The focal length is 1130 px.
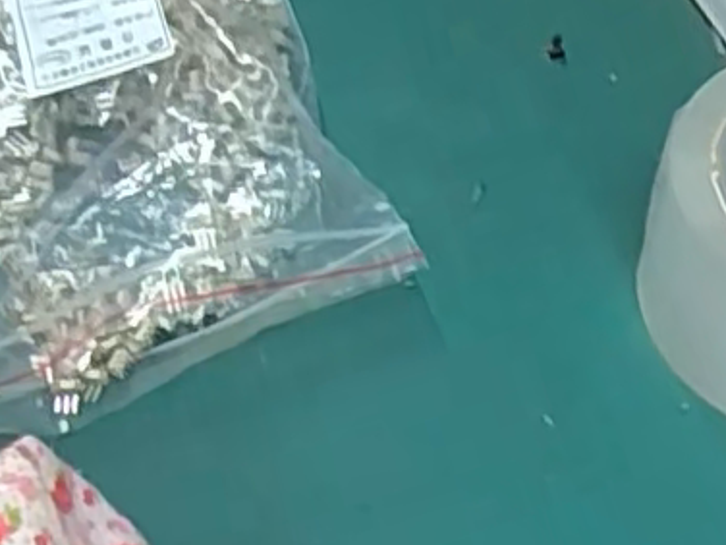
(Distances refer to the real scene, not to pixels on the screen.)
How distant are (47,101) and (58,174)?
0.084 ft

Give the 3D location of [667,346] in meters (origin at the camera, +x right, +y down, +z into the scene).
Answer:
(0.094, 0.023, 0.346)

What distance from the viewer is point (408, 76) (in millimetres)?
422

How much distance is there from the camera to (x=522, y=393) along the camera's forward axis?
1.123 ft

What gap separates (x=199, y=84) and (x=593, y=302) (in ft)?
0.538

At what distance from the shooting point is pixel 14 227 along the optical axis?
37.5cm

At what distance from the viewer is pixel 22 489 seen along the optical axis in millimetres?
251

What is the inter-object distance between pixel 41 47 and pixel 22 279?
83mm

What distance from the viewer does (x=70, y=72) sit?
381 millimetres

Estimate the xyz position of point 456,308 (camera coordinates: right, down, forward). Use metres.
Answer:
(0.030, 0.011, 0.361)

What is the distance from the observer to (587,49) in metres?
0.438

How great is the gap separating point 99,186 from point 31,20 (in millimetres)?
65

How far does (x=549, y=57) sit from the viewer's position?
43.2 centimetres

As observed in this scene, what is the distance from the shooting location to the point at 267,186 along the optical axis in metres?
0.387

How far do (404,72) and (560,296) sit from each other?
0.370 ft

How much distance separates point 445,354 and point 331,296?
0.134 ft

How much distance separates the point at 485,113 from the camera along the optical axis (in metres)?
0.411

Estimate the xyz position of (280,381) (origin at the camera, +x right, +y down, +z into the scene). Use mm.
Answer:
(-25, 33, 343)
